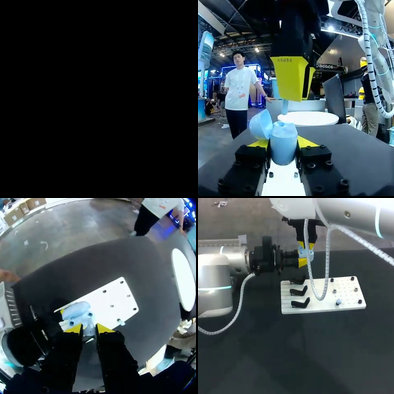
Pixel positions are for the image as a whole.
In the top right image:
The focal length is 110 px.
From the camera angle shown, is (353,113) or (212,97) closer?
(353,113)

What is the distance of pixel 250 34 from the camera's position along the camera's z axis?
4.139m

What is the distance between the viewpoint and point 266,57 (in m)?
5.584

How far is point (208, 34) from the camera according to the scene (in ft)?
6.545

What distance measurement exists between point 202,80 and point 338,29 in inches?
192.61

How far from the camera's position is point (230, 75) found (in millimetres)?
1198

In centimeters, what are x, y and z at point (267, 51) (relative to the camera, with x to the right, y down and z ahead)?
(-153.3, -261.6, 541.1)

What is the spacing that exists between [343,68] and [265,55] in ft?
13.930

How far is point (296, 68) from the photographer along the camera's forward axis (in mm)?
75

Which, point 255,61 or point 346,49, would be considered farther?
point 255,61

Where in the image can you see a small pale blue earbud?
(284,107)

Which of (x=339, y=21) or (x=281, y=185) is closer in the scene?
(x=281, y=185)

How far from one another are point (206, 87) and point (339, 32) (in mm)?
6851

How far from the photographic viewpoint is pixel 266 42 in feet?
15.253

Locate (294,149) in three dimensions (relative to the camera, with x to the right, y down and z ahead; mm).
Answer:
(0, 50, 93)

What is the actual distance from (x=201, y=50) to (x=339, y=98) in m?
3.553

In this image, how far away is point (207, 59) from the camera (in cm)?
233.2

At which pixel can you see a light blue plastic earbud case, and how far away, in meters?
(283,150), 0.088 meters

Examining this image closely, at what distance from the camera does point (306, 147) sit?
0.279ft
